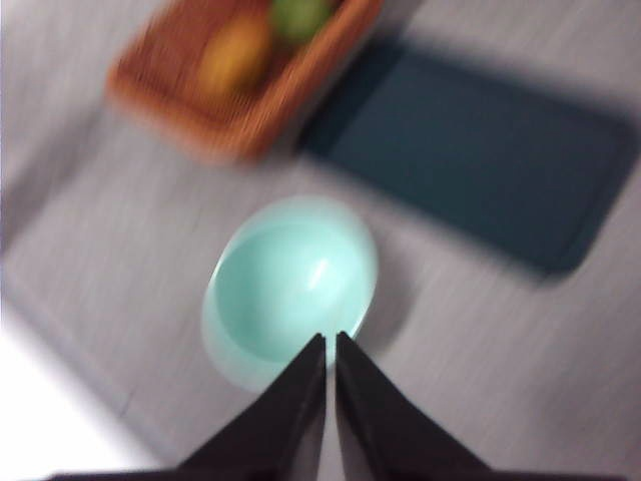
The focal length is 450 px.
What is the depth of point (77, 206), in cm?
47.0
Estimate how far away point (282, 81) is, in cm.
39.3
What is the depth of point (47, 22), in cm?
64.0
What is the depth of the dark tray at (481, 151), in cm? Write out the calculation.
True size ≈ 27.2 cm
Opposite edges: (344, 74), (609, 209)
Size in the image = √((609 - 344)² + (209 - 74)²) = 297 px
Depth = focal length × true size / size in the image = 450 × 27.2 / 297 = 41.2 cm
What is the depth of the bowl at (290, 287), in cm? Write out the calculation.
True size ≈ 16.2 cm
Opposite edges: (202, 335), (370, 236)
Size in the image = √((370 - 202)² + (335 - 236)²) = 195 px
Depth = focal length × true size / size in the image = 450 × 16.2 / 195 = 37.4 cm
